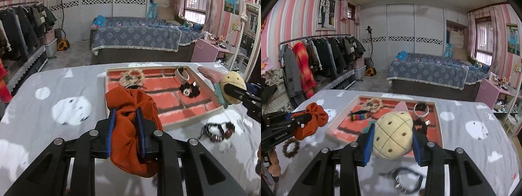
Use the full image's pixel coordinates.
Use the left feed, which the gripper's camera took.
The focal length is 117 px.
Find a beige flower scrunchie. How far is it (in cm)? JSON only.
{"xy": [132, 78], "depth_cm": 38.2}
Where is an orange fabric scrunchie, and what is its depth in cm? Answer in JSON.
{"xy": [131, 111], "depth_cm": 11.6}
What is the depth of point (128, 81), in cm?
36.9
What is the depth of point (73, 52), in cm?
251.7
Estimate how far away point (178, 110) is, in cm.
28.9
